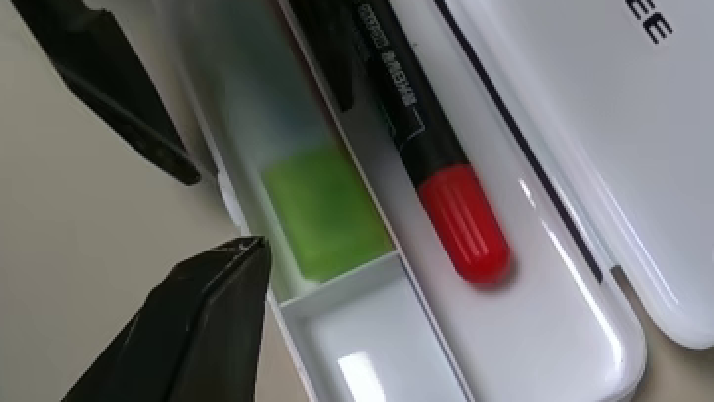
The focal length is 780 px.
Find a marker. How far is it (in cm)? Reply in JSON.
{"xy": [453, 199], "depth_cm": 21.9}
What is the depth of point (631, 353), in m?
0.204
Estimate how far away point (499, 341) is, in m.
0.211
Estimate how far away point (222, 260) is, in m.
0.108
